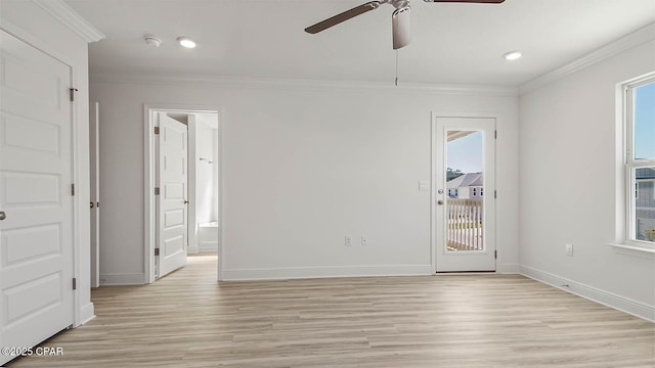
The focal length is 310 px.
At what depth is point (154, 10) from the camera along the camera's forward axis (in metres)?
2.32

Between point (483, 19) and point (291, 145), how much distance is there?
7.70 feet

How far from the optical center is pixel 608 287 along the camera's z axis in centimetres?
295

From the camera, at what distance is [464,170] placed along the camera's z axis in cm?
409

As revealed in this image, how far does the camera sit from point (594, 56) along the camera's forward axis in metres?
3.02

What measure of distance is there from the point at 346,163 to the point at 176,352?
2.64 m

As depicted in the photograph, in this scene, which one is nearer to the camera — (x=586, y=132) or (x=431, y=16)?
(x=431, y=16)

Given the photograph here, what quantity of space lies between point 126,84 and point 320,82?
2.30 meters

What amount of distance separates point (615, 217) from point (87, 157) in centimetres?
476

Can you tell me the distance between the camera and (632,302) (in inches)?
107

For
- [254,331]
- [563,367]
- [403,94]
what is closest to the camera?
[563,367]

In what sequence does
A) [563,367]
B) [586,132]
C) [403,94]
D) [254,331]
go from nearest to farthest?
1. [563,367]
2. [254,331]
3. [586,132]
4. [403,94]

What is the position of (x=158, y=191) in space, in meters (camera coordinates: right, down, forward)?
(-2.08, 0.09, 3.77)

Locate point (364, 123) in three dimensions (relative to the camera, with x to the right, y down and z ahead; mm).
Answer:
(480, -782, 3951)

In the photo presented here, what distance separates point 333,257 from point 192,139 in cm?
342

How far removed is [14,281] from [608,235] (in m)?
4.80

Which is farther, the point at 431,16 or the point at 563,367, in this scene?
the point at 431,16

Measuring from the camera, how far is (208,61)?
3.27 metres

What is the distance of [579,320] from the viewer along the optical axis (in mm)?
2600

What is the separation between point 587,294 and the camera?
3133mm

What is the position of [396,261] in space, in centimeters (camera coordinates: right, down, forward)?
(89, 100, 397)

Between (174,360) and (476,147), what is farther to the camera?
(476,147)

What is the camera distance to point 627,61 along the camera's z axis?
109 inches
